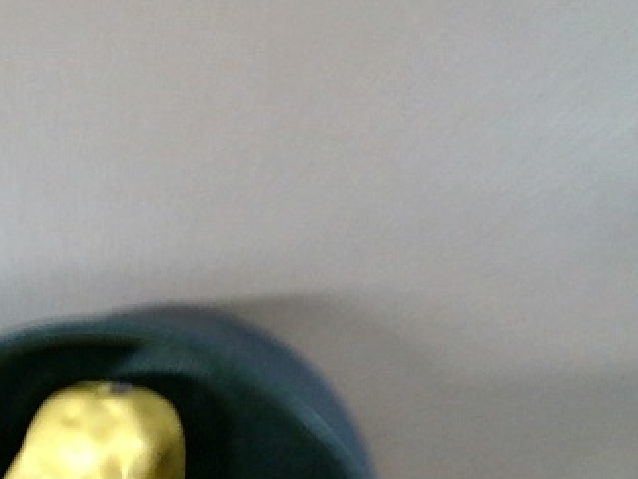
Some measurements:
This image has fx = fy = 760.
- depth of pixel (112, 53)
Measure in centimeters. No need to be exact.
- About 29 centimeters
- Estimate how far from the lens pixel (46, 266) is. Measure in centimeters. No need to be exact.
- About 29 centimeters
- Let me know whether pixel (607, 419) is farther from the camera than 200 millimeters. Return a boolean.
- True
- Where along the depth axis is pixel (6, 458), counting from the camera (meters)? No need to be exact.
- About 0.27 meters
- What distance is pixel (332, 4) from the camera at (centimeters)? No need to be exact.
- About 28 centimeters
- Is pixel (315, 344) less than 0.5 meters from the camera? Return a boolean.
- True
